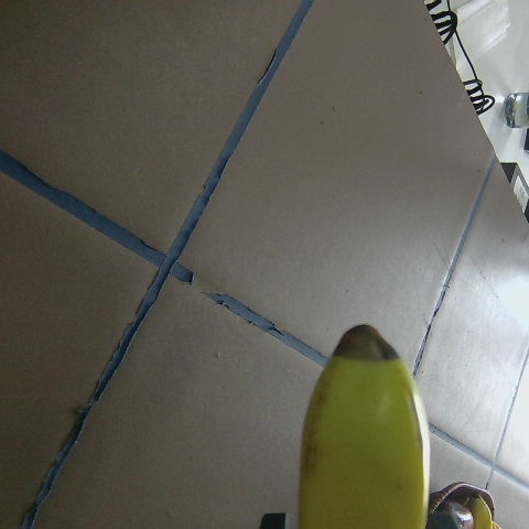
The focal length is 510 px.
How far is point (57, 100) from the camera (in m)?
0.295
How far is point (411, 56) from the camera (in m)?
0.559
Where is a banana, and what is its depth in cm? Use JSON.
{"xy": [364, 471], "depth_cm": 12.2}
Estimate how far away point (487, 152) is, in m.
0.736
